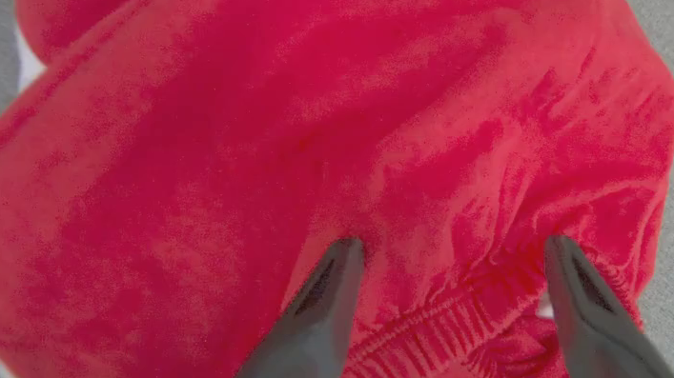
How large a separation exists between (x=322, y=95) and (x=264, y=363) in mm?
67

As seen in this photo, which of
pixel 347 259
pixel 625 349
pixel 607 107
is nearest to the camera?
pixel 625 349

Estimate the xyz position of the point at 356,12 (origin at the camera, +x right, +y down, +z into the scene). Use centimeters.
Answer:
(0.5, -4.3, 11.6)

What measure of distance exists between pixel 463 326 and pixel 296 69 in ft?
0.260

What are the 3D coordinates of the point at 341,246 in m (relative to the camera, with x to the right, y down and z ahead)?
(0.001, 0.013, 0.109)

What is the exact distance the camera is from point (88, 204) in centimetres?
11.5

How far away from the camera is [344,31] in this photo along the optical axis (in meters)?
0.117

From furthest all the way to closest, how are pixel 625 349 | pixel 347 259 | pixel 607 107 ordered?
pixel 607 107, pixel 347 259, pixel 625 349

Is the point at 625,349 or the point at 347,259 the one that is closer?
the point at 625,349

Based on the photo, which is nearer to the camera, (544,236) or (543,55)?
(543,55)

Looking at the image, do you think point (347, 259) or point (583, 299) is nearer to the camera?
point (583, 299)

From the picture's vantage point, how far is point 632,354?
0.214ft

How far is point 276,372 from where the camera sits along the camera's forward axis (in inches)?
2.98

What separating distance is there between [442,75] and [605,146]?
5.8cm

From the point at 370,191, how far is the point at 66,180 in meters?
0.066

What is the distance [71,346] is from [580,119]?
14.2 cm

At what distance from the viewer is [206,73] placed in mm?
116

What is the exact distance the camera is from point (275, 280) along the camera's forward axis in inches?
4.86

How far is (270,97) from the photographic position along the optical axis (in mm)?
119

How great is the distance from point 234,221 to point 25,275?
44 mm

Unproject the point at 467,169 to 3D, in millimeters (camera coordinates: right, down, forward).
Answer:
(34, -6, 120)

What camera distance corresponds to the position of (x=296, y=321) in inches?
3.43

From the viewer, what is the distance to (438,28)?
0.385ft
